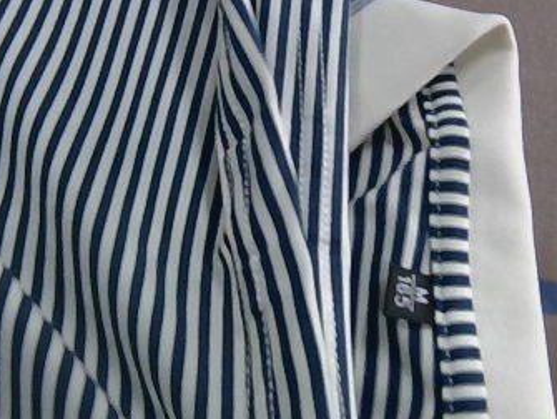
range to the spot at pixel 190,108: 220 mm.
the spot at pixel 358,107 camera distance: 223 mm.
camera-to-spot at pixel 37,235 distance: 206 mm.
viewer distance to the spot at pixel 471,356: 196 mm.
